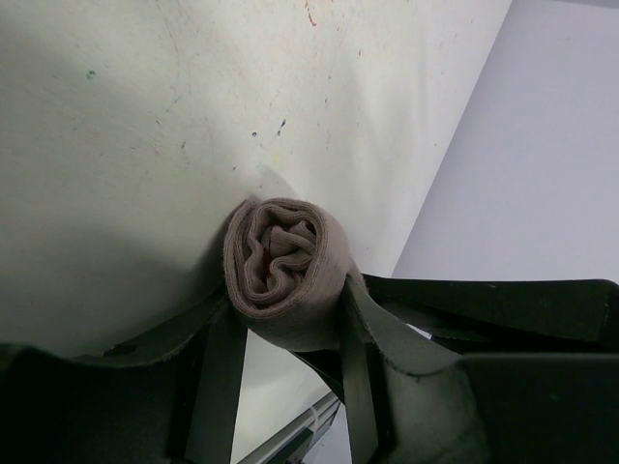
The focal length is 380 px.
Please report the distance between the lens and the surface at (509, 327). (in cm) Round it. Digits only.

13

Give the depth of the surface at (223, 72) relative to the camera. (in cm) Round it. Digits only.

10

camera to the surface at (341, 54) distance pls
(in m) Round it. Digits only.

0.15

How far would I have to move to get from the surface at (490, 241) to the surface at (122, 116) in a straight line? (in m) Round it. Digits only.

0.58

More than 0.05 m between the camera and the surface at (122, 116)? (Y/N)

Y.

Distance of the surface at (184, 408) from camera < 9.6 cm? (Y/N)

Y.

